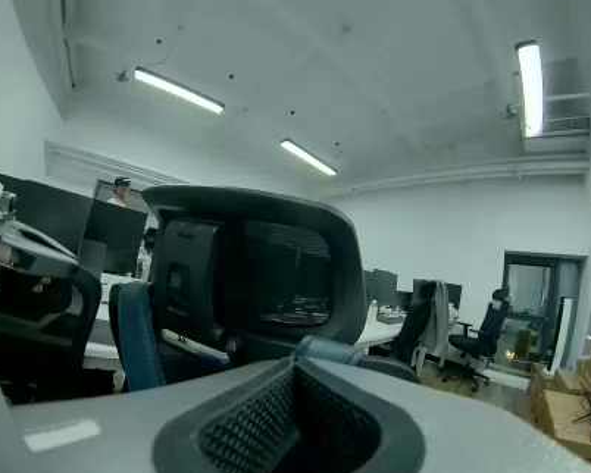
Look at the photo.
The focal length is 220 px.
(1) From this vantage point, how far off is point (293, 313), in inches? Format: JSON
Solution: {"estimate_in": 9.2}
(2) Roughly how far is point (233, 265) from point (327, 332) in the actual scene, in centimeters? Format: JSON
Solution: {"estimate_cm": 12.8}
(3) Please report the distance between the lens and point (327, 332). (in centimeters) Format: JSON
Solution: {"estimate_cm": 23.5}
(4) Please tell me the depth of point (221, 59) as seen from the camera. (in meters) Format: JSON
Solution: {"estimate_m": 2.273}
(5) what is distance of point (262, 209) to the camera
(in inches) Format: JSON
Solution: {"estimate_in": 7.9}
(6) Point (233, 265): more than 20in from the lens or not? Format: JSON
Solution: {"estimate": false}
